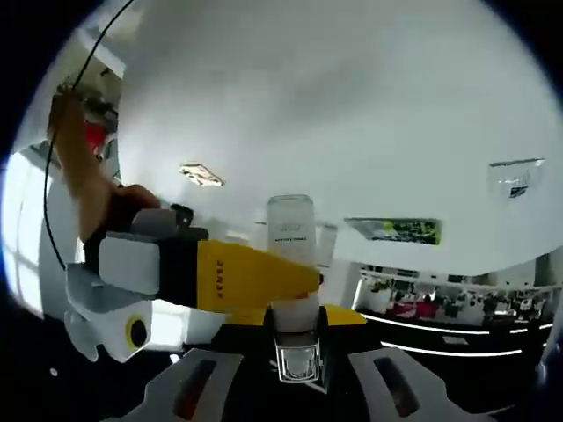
Prompt: what is distance of the point at x=420, y=287 to the camera
Give it in m. No need to be exact. Answer in a sentence.
Response: Along the camera's viewing axis, the point at x=420, y=287 is 3.07m out.

Prompt: What's the distance to the point at x=350, y=215 from the camera position, in m? No need to be exact. Answer in a sentence.
Response: The image puts the point at x=350, y=215 at a depth of 0.28m.

Prompt: Looking at this photo, is the point at x=182, y=216 or the point at x=259, y=68 farther from where the picture was taken? Answer in a sentence.
Response: Of the point at x=182, y=216 and the point at x=259, y=68, the one with the larger depth is the point at x=182, y=216.

Prompt: I'd like the distance from the camera to the point at x=256, y=257. Give it in m. No need to be exact. Answer in a sentence.
Response: In this image, the depth of the point at x=256, y=257 is roughly 0.08m.

Prompt: Identify the one closer to the camera: the point at x=347, y=148 or the point at x=400, y=253. Answer in a sentence.
Response: Between the point at x=347, y=148 and the point at x=400, y=253, the one more in the foreground is the point at x=347, y=148.

